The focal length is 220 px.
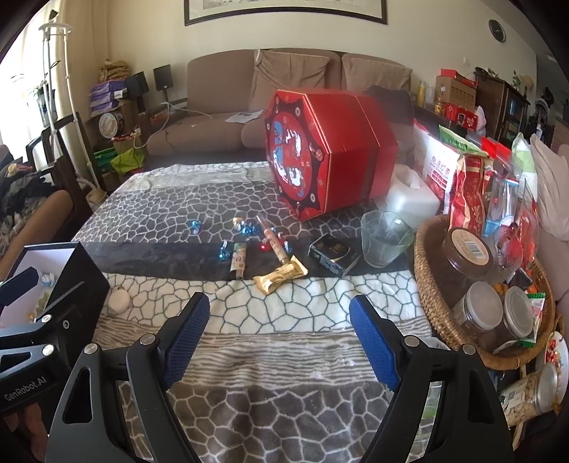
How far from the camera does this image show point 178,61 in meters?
1.27

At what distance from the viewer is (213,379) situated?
227 millimetres

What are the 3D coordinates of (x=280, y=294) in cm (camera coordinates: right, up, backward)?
(0.2, -8.9, -32.9)

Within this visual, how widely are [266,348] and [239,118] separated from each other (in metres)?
1.27

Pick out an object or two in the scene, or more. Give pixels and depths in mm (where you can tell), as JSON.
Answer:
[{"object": "gold wrapper", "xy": [281, 277], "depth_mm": 335}, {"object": "red octagonal tin", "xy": [324, 153], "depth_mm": 292}, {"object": "glass cup", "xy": [384, 240]}, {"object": "lighter", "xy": [238, 263], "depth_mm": 364}, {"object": "cream round pebble", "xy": [118, 300], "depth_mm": 292}, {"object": "small black pack", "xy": [333, 255], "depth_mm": 348}]

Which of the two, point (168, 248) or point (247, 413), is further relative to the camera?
point (168, 248)

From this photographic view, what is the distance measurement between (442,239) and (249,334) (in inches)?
15.39

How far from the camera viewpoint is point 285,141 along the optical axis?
393 millimetres

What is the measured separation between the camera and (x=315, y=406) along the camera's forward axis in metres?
0.20

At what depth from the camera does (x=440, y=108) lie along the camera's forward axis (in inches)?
47.38

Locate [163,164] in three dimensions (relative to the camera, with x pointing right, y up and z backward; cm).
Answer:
(-69.9, 43.1, -114.1)

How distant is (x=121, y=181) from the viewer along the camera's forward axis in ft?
4.39

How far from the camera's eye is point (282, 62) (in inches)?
45.57

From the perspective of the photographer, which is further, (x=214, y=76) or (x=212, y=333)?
(x=214, y=76)

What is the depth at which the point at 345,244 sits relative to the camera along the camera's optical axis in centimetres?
40.7

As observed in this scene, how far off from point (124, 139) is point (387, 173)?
63.66 inches

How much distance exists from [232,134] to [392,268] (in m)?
1.04

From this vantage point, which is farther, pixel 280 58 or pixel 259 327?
pixel 280 58
